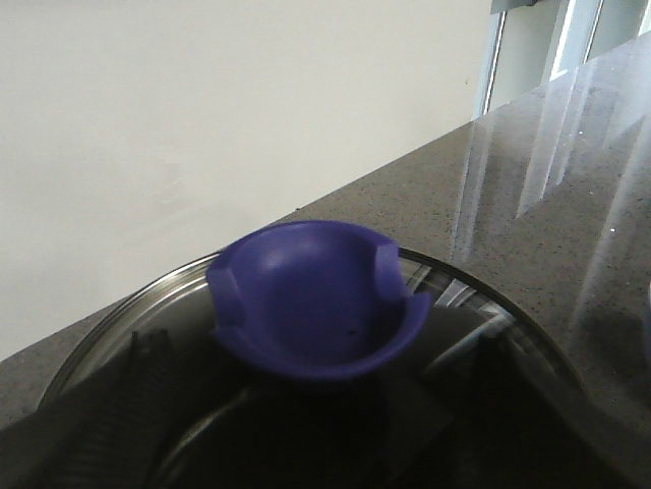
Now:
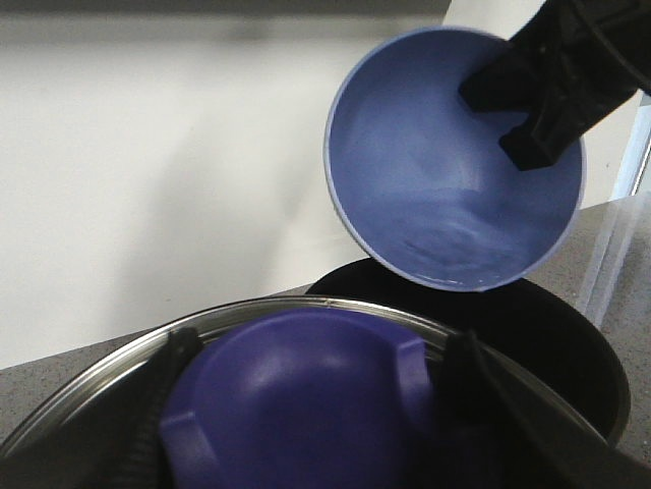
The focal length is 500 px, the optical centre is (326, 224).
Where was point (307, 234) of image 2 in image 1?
[119, 225]
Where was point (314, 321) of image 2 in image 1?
moved
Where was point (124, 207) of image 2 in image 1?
out of view
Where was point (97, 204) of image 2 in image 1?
out of view
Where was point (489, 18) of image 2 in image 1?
out of view
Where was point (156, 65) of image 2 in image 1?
out of view
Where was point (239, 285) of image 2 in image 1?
[30, 315]
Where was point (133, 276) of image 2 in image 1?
out of view
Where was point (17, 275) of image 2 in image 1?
out of view
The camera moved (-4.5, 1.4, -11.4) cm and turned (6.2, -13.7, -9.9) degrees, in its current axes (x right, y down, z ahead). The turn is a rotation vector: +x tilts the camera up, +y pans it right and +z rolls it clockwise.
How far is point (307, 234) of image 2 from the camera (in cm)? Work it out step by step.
Same point in image 1: (119, 225)
Lens distortion: small
With the camera's turn undone = (119, 225) rotated by (-6.2, 13.7, 9.9) degrees = (246, 254)
Disparity in x = 246 - 307 = -61 px
Pixels from centre = 246 - 326 = -80 px
Depth = (focal length * move right - pixels from centre * move ahead) / disparity = (500 * (-4.5) - (-80) * (-11.4)) / (-61) = (-2250 - 912) / (-61) = -3162 / (-61) = 51.8 cm
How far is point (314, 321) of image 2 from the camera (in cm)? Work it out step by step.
Same point in image 1: it moved, so can't triangulate
Depth: about 10.9 cm
